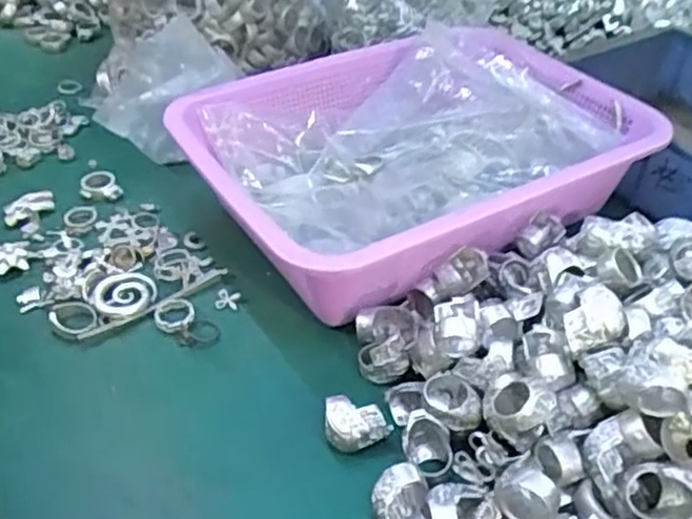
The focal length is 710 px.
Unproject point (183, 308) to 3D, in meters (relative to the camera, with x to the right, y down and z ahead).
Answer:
(-0.103, 0.031, 0.450)

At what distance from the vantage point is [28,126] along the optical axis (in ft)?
1.992

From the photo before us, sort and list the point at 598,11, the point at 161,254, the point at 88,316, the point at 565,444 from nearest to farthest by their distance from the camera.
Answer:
1. the point at 565,444
2. the point at 88,316
3. the point at 161,254
4. the point at 598,11

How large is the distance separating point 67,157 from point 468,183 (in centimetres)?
32.8

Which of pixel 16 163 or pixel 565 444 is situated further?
pixel 16 163

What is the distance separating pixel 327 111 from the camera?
21.76 inches

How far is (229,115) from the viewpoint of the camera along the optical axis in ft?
1.666

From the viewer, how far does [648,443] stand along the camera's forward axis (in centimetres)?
31.9

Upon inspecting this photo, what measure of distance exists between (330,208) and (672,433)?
25.3 cm

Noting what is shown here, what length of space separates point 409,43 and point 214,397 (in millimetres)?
335

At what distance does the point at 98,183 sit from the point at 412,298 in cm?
26.5

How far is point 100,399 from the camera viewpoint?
15.67 inches

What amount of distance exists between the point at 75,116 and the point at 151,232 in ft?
0.615

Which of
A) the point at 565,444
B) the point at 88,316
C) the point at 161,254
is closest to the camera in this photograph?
the point at 565,444

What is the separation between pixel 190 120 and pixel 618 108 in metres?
0.305

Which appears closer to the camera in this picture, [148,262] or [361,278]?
[361,278]

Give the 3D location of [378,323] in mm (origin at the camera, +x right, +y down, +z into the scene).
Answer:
(19, 38, 427)

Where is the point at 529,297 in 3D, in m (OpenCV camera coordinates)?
(0.104, 0.022, 0.404)

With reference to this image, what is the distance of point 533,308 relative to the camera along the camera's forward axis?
1.302ft

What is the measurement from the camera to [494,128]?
1.699 feet

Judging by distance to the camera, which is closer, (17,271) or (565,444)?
(565,444)

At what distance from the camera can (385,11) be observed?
2.076 feet

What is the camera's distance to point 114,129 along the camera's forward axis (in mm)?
555
